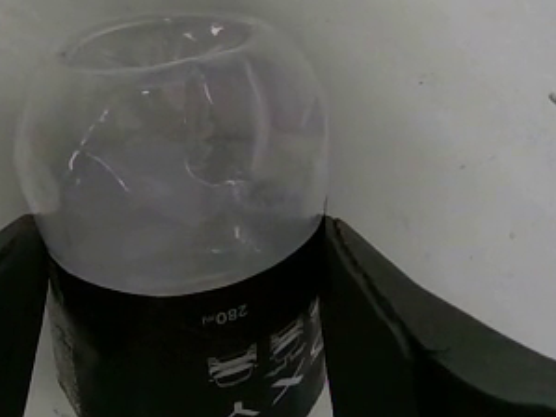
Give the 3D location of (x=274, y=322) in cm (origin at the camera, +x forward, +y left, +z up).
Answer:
(14.0, 0.1, -2.1)

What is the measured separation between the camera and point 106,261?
0.431 ft

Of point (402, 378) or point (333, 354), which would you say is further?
point (333, 354)

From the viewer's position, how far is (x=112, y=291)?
13.2cm

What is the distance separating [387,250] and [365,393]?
96mm

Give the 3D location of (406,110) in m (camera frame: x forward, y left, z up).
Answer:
(0.178, -0.031, 0.024)

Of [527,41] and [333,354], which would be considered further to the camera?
[527,41]

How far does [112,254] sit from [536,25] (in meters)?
0.111

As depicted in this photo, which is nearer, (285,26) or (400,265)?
(285,26)

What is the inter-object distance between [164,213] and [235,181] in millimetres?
14

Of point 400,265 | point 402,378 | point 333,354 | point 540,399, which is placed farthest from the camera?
point 400,265

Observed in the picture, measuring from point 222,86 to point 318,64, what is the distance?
4.2 cm

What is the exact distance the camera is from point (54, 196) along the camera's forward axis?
0.438ft

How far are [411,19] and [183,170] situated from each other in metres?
0.070

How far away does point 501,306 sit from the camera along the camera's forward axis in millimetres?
213

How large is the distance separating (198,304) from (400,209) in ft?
0.256

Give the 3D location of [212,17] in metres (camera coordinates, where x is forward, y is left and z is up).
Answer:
(0.160, 0.015, 0.043)

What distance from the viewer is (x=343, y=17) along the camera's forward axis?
16.4cm

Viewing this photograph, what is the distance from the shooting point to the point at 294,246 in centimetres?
14.0

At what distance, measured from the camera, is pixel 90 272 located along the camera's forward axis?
13.3cm

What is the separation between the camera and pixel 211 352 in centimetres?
13.6

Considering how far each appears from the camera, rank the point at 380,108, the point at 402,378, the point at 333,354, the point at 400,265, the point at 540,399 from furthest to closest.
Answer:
the point at 400,265 → the point at 380,108 → the point at 333,354 → the point at 402,378 → the point at 540,399

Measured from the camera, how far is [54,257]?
137 millimetres
